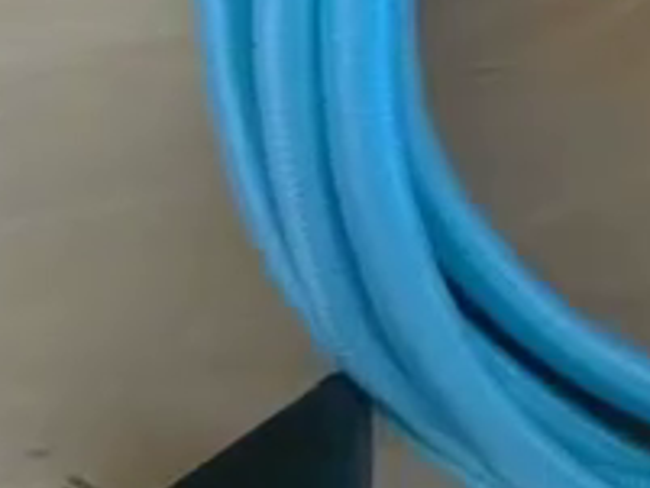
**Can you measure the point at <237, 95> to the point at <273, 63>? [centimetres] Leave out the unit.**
0.5

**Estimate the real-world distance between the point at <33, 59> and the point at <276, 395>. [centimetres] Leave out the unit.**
3.8

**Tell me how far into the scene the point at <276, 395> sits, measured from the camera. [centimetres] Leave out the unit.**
10.4

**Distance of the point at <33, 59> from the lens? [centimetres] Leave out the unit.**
9.6

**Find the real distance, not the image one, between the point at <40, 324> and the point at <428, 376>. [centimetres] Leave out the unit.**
3.9

